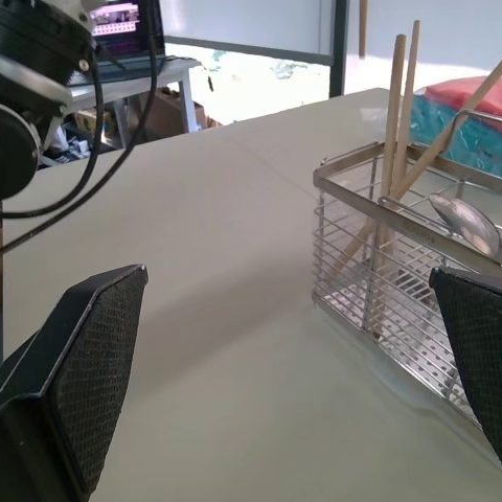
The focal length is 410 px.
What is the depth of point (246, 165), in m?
0.65
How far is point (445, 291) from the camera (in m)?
0.10
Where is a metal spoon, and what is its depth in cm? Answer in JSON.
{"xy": [466, 223], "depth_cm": 20.5}
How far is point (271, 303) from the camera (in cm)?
39.5
